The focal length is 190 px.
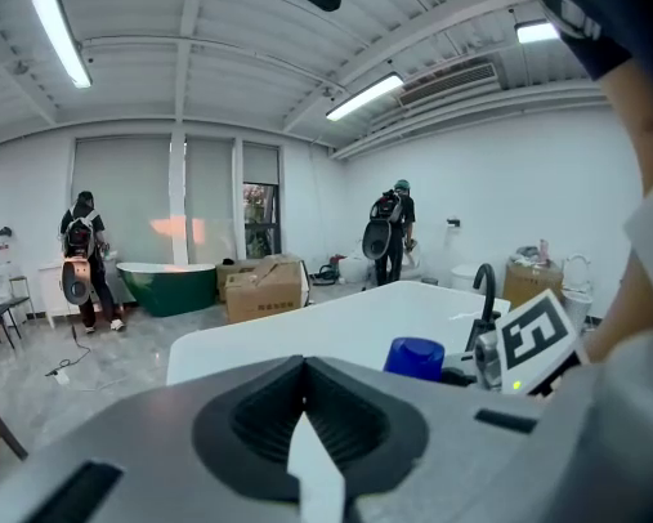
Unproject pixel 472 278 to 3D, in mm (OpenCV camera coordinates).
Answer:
(1636, 196, 1943)

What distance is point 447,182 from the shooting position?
102.90 inches

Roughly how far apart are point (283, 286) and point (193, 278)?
3.884 feet

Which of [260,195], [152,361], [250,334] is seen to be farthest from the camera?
[260,195]

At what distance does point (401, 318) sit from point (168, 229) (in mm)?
3131

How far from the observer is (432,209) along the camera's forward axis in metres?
2.872

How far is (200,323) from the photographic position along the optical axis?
5.834 ft

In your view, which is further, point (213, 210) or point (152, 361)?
point (213, 210)

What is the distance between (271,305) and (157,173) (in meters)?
2.594

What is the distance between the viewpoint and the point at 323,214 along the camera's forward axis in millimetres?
3908

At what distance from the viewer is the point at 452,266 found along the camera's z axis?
107.21 inches

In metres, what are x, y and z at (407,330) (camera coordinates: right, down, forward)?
(0.597, 0.500, 1.341)

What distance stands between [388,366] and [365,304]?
991 millimetres

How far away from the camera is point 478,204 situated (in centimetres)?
233.0

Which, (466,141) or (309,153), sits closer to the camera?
(466,141)

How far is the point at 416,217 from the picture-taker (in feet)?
10.153

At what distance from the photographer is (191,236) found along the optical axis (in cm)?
253.6

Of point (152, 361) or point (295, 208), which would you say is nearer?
point (152, 361)

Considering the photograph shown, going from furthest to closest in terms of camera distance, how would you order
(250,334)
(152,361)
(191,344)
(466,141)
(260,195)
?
(260,195) → (466,141) → (152,361) → (250,334) → (191,344)

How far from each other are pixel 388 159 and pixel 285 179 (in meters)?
1.939

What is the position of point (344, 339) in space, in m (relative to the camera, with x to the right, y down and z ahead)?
(0.101, 0.418, 1.005)

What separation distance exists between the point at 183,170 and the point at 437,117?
3.699 metres

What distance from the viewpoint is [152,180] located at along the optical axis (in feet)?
6.715
